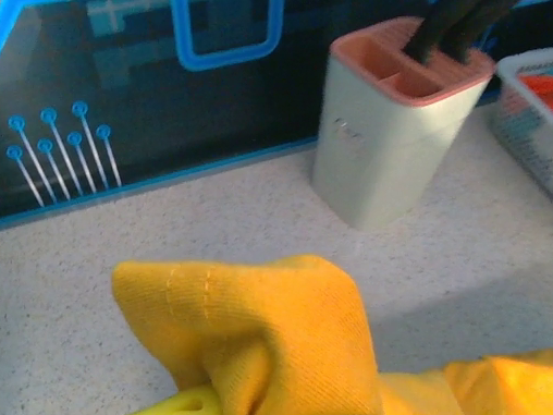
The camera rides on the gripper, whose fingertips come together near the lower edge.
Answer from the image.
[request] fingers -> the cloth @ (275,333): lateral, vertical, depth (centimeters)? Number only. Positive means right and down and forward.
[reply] (0.5, -3.0, -1.3)
